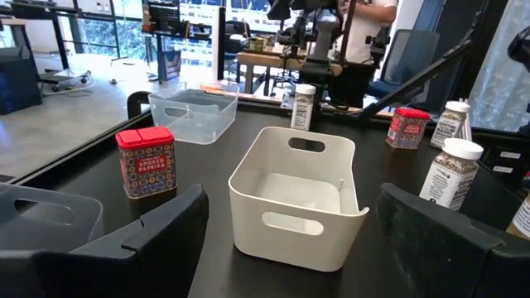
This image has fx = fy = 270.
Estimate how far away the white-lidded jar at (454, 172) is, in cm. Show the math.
Physical size ≈ 6.0 cm
Endpoints: (432, 163), (472, 180)
Size in the image = sqrt((472 - 432)^2 + (180 - 163)^2) = 43 px
Distance from the camera = focal length * physical size / size in the image = 270 * 6.0 / 43 = 37.7 cm
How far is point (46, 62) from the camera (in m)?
3.800
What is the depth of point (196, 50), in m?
3.749
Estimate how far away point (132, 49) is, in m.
3.943
